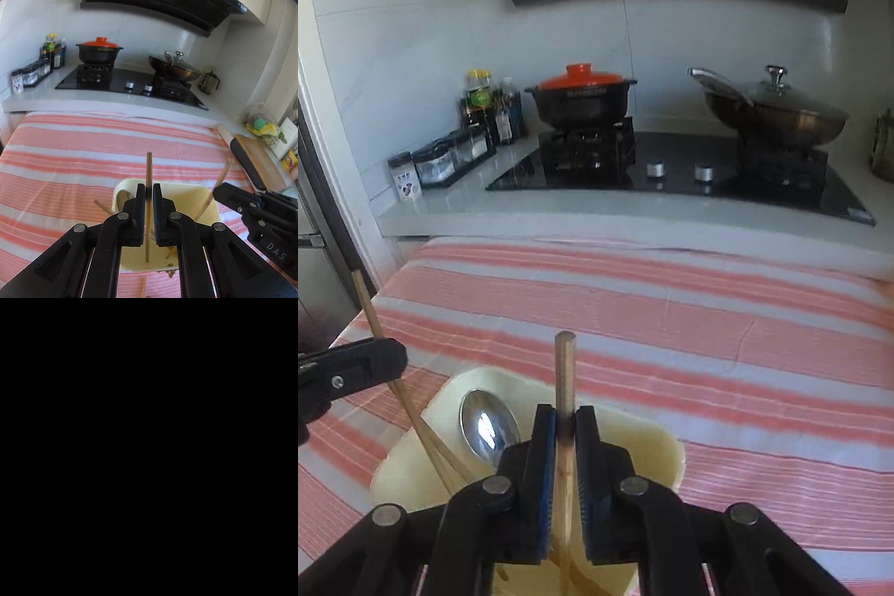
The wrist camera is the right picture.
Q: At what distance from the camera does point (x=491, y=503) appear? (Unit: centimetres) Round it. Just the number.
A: 7
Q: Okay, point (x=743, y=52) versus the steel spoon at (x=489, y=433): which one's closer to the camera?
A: steel spoon at (x=489, y=433)
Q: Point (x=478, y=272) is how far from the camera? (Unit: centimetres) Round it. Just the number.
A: 54
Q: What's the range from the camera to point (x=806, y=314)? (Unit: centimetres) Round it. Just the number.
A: 41
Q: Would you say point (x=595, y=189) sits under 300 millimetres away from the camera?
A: no
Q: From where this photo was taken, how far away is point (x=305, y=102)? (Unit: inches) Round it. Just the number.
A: 17
